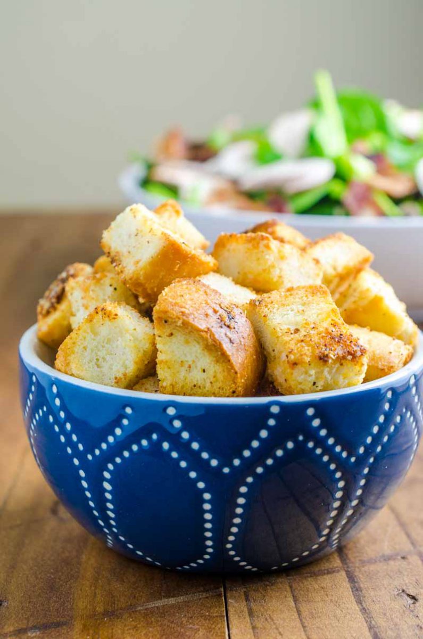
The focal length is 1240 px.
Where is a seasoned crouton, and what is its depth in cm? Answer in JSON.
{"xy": [307, 341], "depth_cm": 33.6}
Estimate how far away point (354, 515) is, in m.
0.354
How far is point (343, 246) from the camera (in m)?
0.379
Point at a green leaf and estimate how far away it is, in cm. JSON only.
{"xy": [328, 118], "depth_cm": 65.3}
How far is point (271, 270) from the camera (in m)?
0.364
